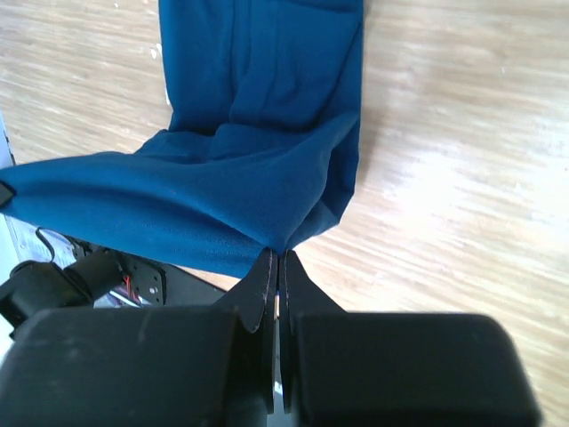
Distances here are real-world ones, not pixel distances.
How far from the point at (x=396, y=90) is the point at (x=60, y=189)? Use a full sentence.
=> The straight-line distance between the point at (x=60, y=189) and the point at (x=396, y=90) is 24.0 centimetres.
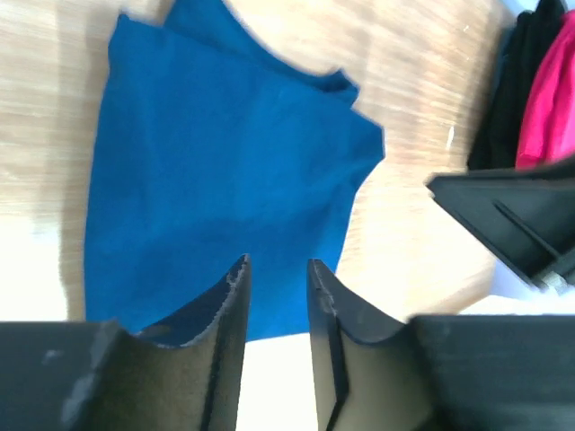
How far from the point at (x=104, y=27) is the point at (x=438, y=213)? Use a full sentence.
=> The straight-line distance between the point at (x=438, y=213) and the point at (x=104, y=27) is 45.4 centimetres.
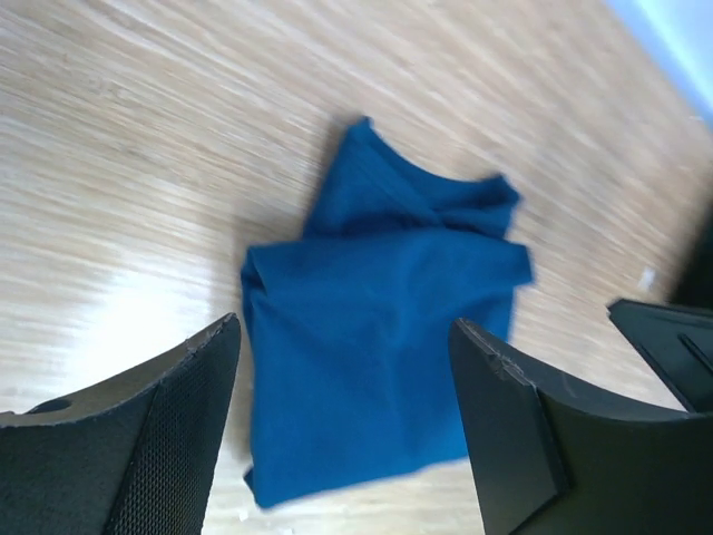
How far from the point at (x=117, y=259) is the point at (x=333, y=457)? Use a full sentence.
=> The straight-line distance between the point at (x=333, y=457) and the point at (x=117, y=259) is 17.5 centimetres.
